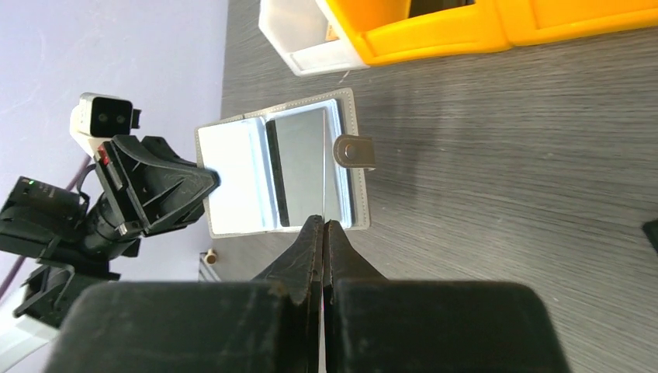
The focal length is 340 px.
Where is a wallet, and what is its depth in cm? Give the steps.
Pixel: (289, 155)
Edges: (279, 105), (296, 231)
Span in pixels = sqrt((296 - 279)^2 + (231 - 105)^2) = 127 px
Physical span: about 9.9 cm
Depth = focal length * physical span / span in pixels = 340 * 9.9 / 127 = 26.5 cm
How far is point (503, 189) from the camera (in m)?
0.212
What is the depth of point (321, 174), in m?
0.252
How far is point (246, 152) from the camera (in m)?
0.279
